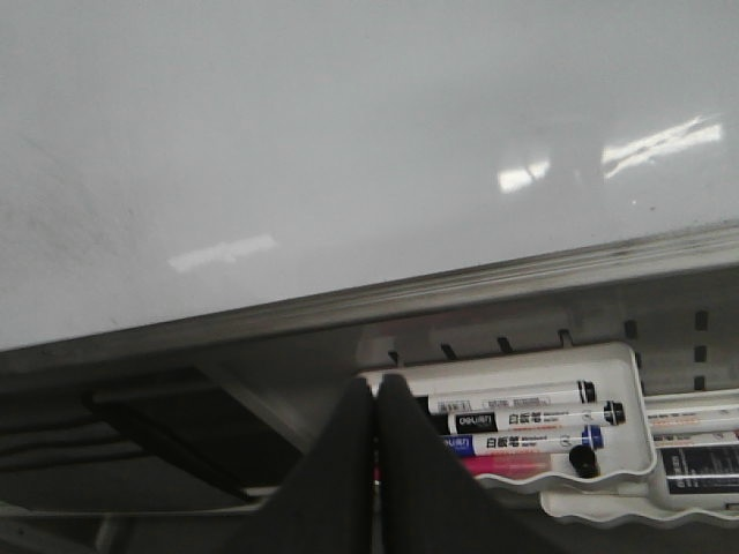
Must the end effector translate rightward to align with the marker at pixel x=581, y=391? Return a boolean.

True

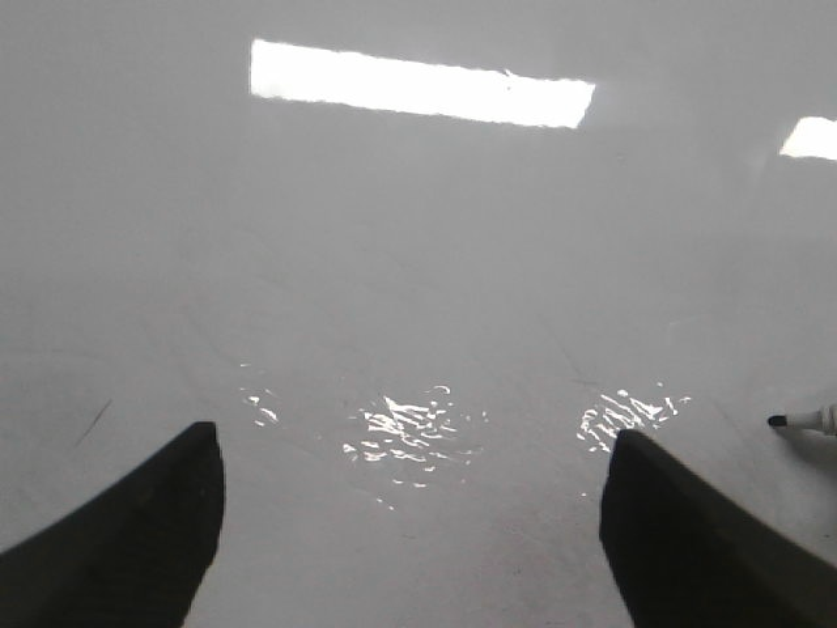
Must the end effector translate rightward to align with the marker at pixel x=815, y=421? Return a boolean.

True

